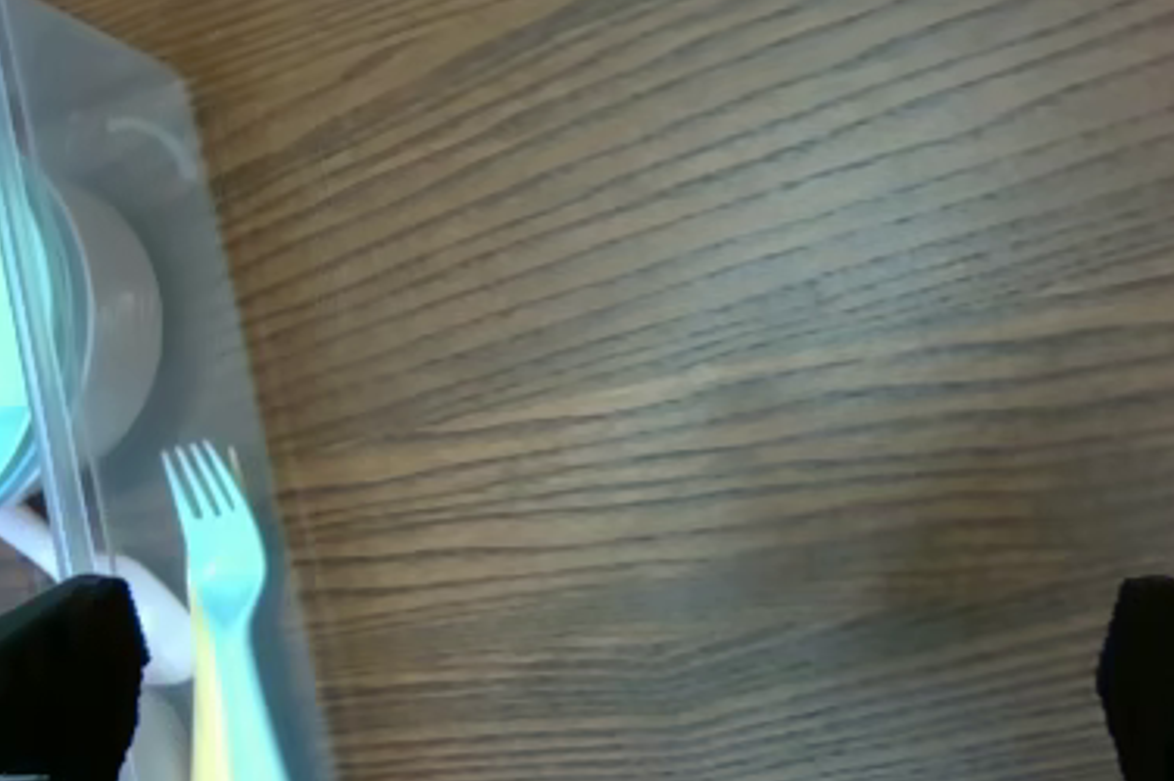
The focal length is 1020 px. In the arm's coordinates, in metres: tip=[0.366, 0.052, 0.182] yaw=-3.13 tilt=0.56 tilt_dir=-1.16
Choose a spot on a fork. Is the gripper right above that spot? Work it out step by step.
Fork: at (223, 538)
Where the gripper would land: (772, 445)
Gap right in the image: about -0.170 m
Gap up in the image: about -0.034 m
Image right, in the arm's axes = (cos(yaw), sin(yaw)) = (cos(-3.13), sin(-3.13)) = (-1.000, -0.012)
Image up, in the arm's axes = (-sin(yaw), cos(yaw)) = (0.012, -1.000)
Move = gap right * image right + gap up * image up = -0.170 * (-1.000, -0.012) + (-0.034) * (0.012, -1.000) = (0.170, 0.036) m
New position = tip + move = (0.366, 0.052) + (0.170, 0.036) = (0.536, 0.088) m
Length of the move = sqrt(0.170^2 + 0.036^2) = 0.174 m
Lined up (within 0.02 m)? 0.174 >= 0.02, so no
